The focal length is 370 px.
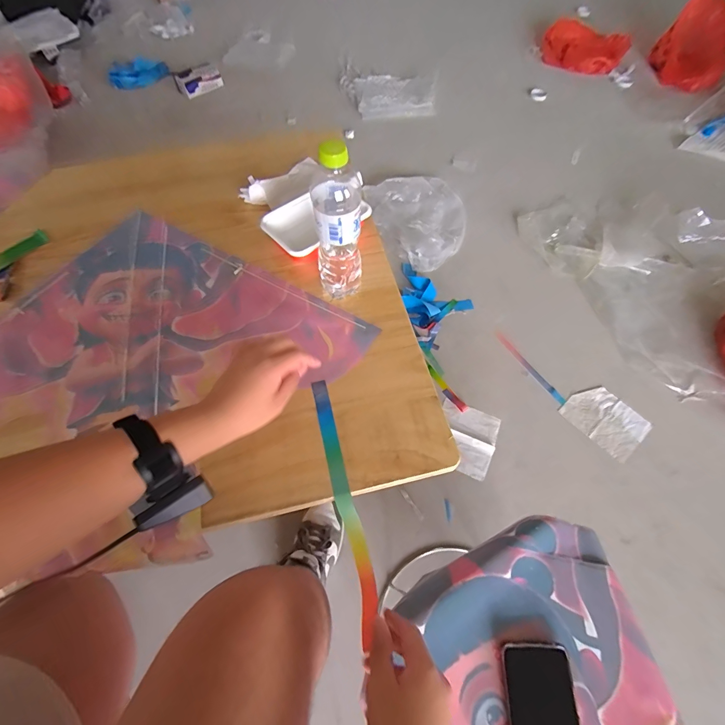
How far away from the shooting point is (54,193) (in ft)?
2.504

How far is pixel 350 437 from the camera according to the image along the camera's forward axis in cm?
46.7

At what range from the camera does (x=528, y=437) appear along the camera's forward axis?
0.976 m

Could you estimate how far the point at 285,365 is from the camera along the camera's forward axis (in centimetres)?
42.6

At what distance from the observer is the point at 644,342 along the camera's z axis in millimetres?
1081

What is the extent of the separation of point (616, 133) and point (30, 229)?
6.918 ft

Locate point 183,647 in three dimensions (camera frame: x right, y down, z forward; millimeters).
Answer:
(-162, 257, 333)

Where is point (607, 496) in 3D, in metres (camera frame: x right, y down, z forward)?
(0.591, 0.324, 0.890)

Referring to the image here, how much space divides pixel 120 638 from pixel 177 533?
22.3 centimetres

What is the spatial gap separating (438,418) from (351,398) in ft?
0.380

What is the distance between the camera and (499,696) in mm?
420

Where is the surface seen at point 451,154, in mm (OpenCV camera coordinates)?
(365, -850, 1512)

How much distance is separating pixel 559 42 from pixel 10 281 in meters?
2.625

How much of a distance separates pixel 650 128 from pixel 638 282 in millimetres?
975

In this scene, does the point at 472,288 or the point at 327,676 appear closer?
the point at 327,676

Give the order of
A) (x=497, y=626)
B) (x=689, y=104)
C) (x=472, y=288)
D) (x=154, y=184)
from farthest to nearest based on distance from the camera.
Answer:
(x=689, y=104)
(x=472, y=288)
(x=154, y=184)
(x=497, y=626)

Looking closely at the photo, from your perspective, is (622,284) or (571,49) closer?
(622,284)

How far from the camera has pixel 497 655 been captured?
43.7 centimetres

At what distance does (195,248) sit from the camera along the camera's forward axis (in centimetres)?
63.8

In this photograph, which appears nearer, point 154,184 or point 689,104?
point 154,184

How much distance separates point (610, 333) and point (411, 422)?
0.933 m

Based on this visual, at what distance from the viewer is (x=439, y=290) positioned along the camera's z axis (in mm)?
1182

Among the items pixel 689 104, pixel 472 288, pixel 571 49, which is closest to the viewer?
pixel 472 288
